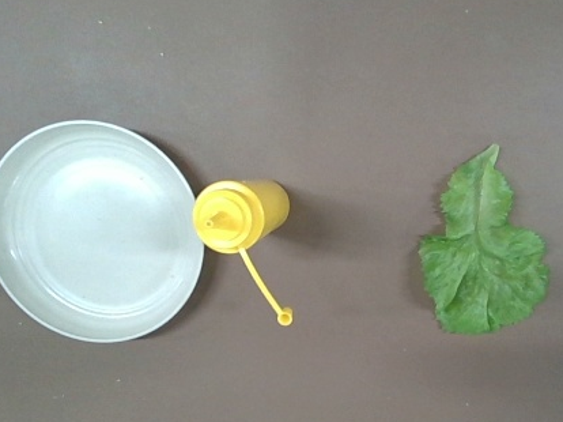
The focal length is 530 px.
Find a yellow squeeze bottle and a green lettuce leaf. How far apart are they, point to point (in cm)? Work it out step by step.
Yellow squeeze bottle: pixel (234, 211), depth ≈ 33.2 cm
Green lettuce leaf: pixel (484, 271), depth ≈ 47.5 cm
Gap across the image ≈ 19.6 cm
Depth gap = 47.5 − 33.2 = 14.3 cm
Straight-line distance = √(gap across the image² + depth gap²) = √(19.6² + 14.3²) = 24.3 cm
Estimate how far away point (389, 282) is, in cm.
49.2
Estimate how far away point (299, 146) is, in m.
0.470
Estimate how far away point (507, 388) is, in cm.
51.0
